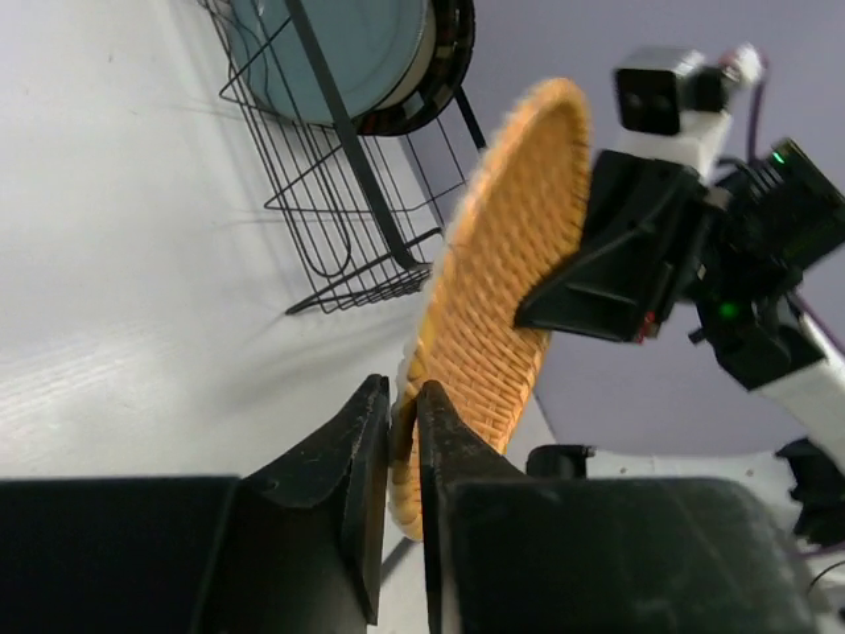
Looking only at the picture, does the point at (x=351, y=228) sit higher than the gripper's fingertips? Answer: yes
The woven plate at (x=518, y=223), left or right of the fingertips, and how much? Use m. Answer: right by 0.047 metres
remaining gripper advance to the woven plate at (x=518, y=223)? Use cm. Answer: 9.7 centimetres
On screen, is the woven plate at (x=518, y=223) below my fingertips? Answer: no
